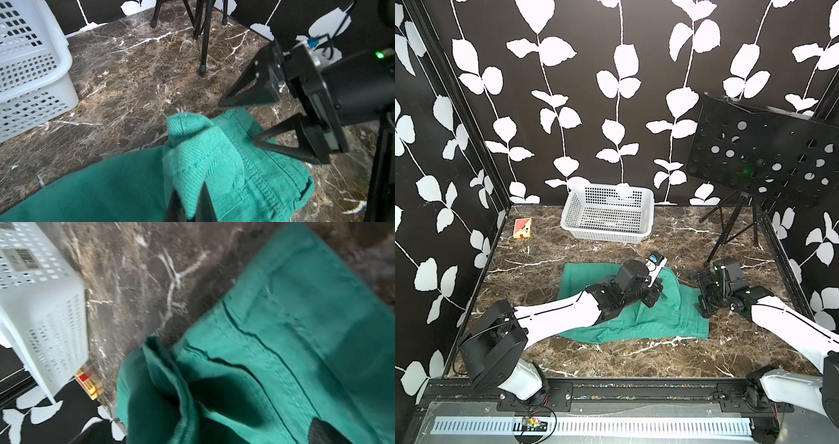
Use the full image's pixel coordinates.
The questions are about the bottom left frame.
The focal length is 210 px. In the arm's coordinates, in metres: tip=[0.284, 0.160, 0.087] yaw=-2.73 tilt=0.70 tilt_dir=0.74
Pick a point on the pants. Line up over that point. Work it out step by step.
Pants: at (318, 340)
Going straight down, the gripper lands at: (263, 353)
Offset right in the image: about 0.023 m
Offset up in the image: about 0.020 m
Image right, in the arm's axes = (cos(yaw), sin(yaw)) = (cos(-2.73), sin(-2.73)) = (-0.916, -0.400)
Image up, in the arm's axes = (-sin(yaw), cos(yaw)) = (0.400, -0.916)
Move = offset right * image right + offset up * image up = 0.023 * (-0.916, -0.400) + 0.020 * (0.400, -0.916) = (-0.013, -0.028) m
Goal = tip + move = (0.284, 0.160) + (-0.013, -0.028) = (0.271, 0.132) m
Distance to move = sqrt((-0.013)^2 + (-0.028)^2) = 0.031 m
Lined up to begin with (within 0.02 m)? 0.031 >= 0.02, so no
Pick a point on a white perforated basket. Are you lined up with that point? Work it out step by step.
White perforated basket: at (19, 281)
Going straight down, the gripper lands at: (263, 353)
Offset right in the image: about -0.283 m
Offset up in the image: about -0.038 m, after correcting for the viewing angle (in raw pixels, the point is above the landing spot)
Image right, in the arm's axes = (cos(yaw), sin(yaw)) = (cos(-2.73), sin(-2.73)) = (-0.916, -0.400)
Image up, in the arm's axes = (-sin(yaw), cos(yaw)) = (0.400, -0.916)
Move = offset right * image right + offset up * image up = -0.283 * (-0.916, -0.400) + (-0.038) * (0.400, -0.916) = (0.244, 0.148) m
Goal = tip + move = (0.284, 0.160) + (0.244, 0.148) = (0.528, 0.308) m
Distance to move = sqrt(0.244^2 + 0.148^2) = 0.285 m
Lined up (within 0.02 m)? 0.285 >= 0.02, so no
